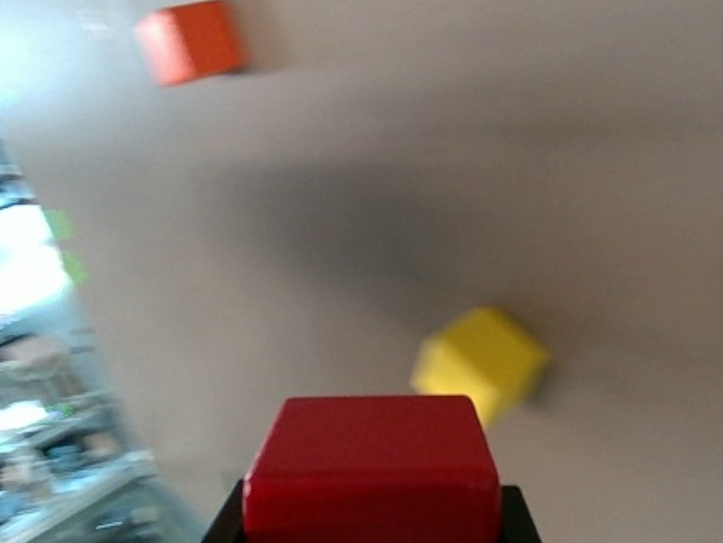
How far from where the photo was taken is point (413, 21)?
367mm

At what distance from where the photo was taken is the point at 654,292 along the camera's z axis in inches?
12.39

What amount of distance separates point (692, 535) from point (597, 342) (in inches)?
4.87

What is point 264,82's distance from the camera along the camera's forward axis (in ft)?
1.68

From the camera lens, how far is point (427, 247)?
0.44 m

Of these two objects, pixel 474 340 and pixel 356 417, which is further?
pixel 474 340

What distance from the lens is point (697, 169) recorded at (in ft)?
0.90

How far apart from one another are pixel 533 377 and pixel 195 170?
40.7 centimetres

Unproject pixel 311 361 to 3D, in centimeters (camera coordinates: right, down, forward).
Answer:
(-4.6, 8.5, 63.9)

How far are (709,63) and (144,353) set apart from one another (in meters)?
0.98

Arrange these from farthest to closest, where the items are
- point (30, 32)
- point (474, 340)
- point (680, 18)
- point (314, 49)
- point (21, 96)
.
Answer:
1. point (21, 96)
2. point (30, 32)
3. point (314, 49)
4. point (474, 340)
5. point (680, 18)

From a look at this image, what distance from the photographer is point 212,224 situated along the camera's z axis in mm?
685

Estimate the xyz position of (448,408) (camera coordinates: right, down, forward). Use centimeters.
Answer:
(2.1, 3.3, 16.2)

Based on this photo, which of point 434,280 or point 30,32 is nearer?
point 434,280

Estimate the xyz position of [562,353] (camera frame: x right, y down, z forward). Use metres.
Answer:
(0.117, 0.047, 0.379)

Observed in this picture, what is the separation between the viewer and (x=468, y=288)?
422mm

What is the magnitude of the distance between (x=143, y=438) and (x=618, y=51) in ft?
4.19

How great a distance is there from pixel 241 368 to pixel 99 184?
0.33 metres

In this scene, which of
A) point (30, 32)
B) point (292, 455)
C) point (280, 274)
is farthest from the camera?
point (30, 32)

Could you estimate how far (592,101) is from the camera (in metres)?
0.30

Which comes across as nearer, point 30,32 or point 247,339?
point 247,339

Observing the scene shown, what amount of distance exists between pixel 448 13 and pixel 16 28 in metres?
0.77

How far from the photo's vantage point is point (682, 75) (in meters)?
0.26
